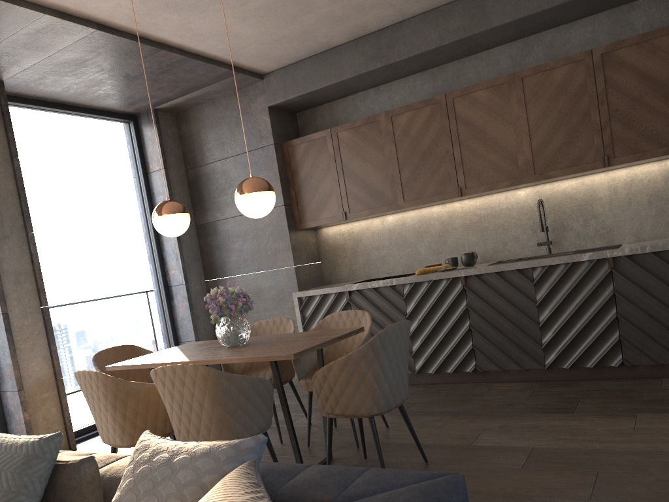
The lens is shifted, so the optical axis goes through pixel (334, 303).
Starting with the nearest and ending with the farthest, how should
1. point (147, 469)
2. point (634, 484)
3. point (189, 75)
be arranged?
point (147, 469)
point (634, 484)
point (189, 75)

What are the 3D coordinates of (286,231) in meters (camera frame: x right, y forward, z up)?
(-0.47, 5.65, 0.71)

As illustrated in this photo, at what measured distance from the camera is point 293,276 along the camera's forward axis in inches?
224

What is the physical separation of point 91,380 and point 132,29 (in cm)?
261

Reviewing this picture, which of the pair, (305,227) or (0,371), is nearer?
(0,371)

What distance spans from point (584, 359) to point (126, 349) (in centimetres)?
343

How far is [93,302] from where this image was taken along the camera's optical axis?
5382mm

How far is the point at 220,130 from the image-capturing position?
5877 millimetres

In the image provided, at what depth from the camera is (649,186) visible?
4.47 meters

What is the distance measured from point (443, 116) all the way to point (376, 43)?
2.80 feet

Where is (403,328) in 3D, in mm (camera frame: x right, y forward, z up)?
(357, 2990, -127)

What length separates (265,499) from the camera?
1349 millimetres

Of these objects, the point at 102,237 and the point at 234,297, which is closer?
the point at 234,297

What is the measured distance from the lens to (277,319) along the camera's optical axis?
4.42m

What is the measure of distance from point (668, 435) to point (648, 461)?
0.39 m

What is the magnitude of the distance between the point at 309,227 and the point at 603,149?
267 cm

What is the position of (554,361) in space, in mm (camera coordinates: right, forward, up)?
(1695, 4449, -441)

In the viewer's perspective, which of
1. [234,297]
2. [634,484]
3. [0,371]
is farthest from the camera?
[0,371]

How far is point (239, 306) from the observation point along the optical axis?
3.50 m

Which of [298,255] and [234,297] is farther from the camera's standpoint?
[298,255]

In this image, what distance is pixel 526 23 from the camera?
443 centimetres

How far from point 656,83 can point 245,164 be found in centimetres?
360

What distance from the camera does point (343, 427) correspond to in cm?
418
